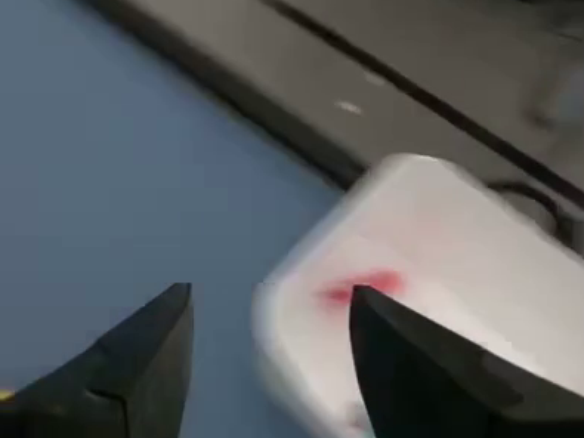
Input: Is it a move to the right to line the TCP up with the white bin @ (494,307)?
Output: Yes
Input: find the forward offset of the white bin @ (494,307) from the fingertips along the gripper's pointing direction
No need to be exact.
Output: About 14 cm
Input: How far should the fingers shift up or down, in the wrist frame, to be in line with the white bin @ (494,307)? No need to be exact.
Output: Down 9 cm
